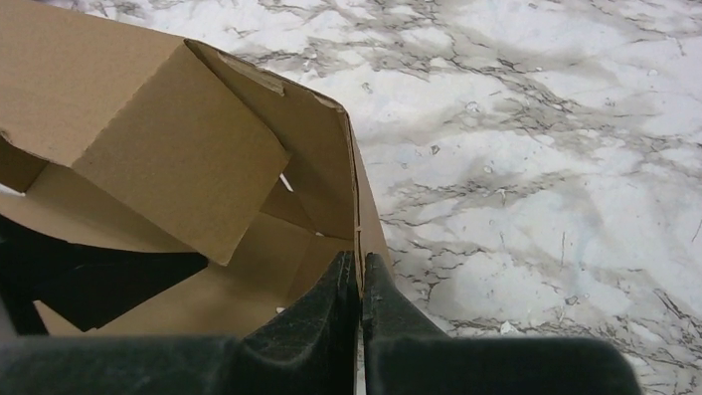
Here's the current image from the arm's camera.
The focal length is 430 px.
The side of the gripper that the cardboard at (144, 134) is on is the left.
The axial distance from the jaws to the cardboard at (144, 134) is 1.1 inches.
